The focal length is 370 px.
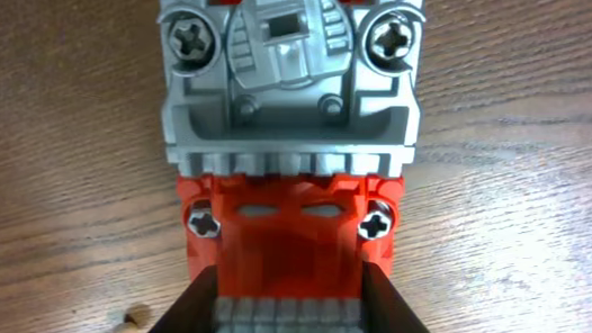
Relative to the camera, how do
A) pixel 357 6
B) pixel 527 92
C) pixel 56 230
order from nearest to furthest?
1. pixel 357 6
2. pixel 527 92
3. pixel 56 230

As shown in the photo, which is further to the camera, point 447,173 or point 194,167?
point 447,173

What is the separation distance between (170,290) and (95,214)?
0.049m

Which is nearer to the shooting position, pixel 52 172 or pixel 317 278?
pixel 317 278

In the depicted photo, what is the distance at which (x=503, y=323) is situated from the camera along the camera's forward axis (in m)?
0.169

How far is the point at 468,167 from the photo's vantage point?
146 mm

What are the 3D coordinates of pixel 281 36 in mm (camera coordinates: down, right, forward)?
(-29, -3, 79)

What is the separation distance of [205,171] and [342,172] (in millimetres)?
32

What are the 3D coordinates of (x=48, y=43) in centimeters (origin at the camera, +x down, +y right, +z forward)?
(-4.8, -9.6, 13.5)

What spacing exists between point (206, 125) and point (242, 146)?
11mm

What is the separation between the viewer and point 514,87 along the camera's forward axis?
136 mm

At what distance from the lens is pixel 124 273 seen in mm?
168

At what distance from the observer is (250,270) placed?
0.085 meters

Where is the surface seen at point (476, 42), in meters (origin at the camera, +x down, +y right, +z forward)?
(-0.044, 0.064, 0.131)

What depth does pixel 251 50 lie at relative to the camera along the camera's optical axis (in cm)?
8.0

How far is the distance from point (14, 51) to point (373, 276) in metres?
0.155

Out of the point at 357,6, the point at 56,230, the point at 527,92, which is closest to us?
the point at 357,6

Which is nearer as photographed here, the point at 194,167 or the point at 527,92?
the point at 194,167

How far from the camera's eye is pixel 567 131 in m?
0.141

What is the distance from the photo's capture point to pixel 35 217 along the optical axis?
16.0 cm

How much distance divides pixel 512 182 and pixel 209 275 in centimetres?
12.4

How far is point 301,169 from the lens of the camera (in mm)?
85

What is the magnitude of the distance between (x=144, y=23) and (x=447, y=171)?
13.0cm
